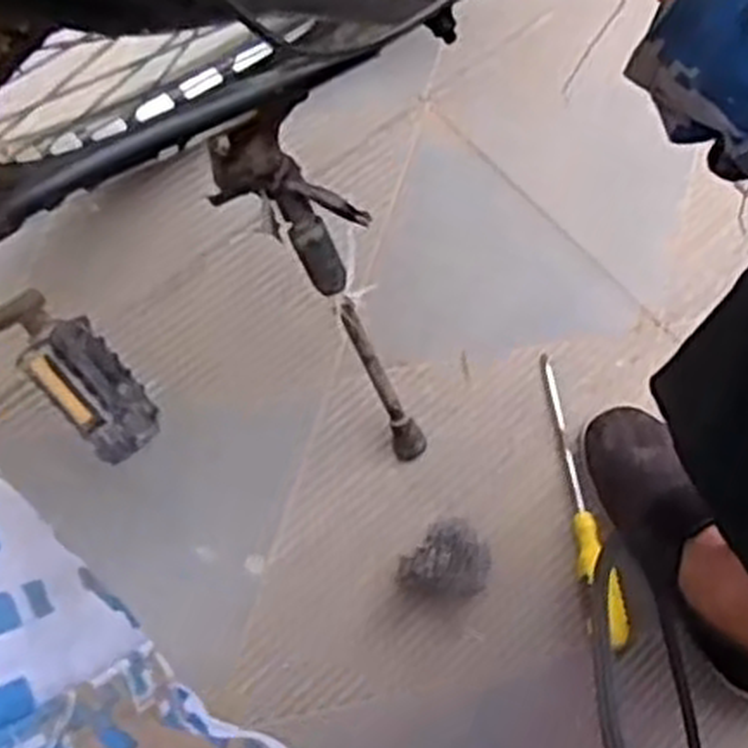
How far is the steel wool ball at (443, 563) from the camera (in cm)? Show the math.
Edge pixels: (398, 560), (491, 560)
Actual size across the view ~ 7.0 cm
Size in pixels = 491 - 398 = 93 px
Focal length ~ 1010 px
Distance = focal length * actual size / size in pixels = 1010 * 7.0 / 93 = 76.0 cm
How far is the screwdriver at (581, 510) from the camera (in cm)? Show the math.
Edge pixels: (540, 368), (628, 644)
Actual size across the view ~ 23.6 cm
Size in pixels = sqrt((628 - 540)**2 + (644 - 368)**2) = 290 px
Distance = focal length * actual size / size in pixels = 1010 * 23.6 / 290 = 82.2 cm
